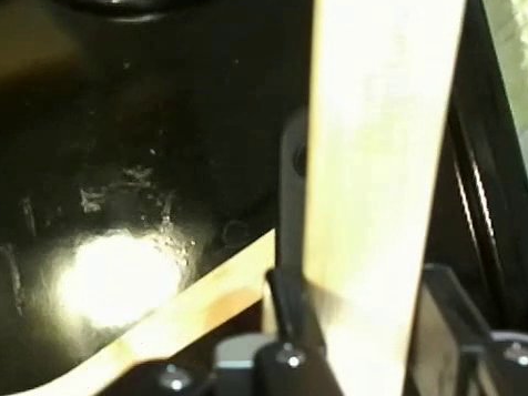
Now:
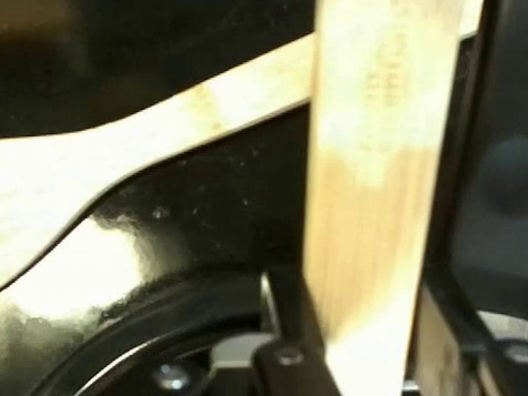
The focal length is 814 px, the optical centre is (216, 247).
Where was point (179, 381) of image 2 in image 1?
on the gripper
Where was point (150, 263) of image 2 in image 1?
out of view
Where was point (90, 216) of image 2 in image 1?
out of view
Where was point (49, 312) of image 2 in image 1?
out of view
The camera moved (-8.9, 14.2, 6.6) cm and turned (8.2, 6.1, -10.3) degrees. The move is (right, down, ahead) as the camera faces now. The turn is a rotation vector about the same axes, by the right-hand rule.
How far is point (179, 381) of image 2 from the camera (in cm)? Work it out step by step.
In image 1: it moves with the camera, so can't triangulate
Estimated depth ≈ 12.0 cm
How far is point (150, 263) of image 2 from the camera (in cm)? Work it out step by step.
In image 1: out of view, so can't triangulate
Estimated depth ≈ 29.6 cm
